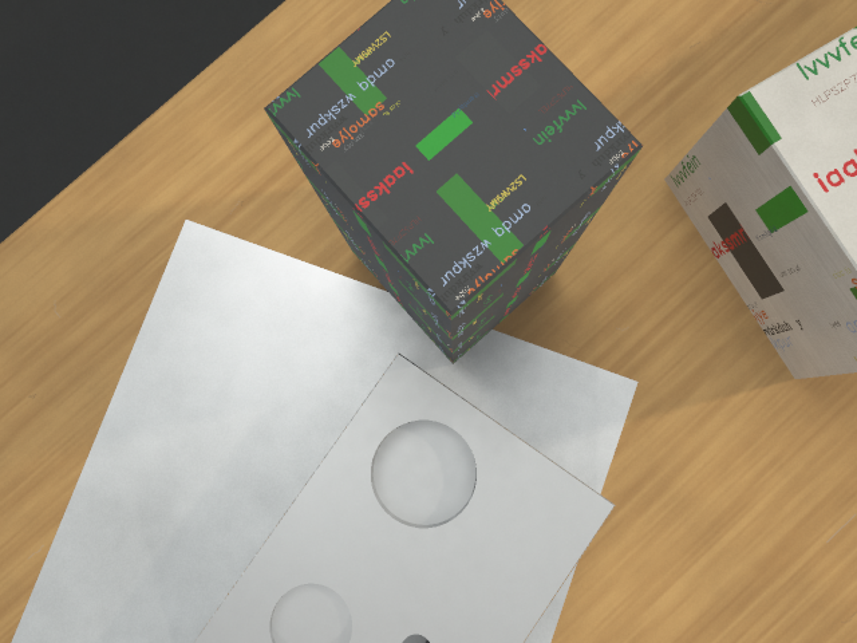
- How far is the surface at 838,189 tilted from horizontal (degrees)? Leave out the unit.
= 0
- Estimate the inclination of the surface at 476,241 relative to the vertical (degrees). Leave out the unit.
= 90
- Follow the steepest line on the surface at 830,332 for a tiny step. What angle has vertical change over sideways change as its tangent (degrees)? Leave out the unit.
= 90
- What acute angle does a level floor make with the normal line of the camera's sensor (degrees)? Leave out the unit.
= 82
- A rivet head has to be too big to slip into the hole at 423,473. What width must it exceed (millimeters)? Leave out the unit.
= 43
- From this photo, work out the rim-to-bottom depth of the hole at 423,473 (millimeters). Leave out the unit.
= 10
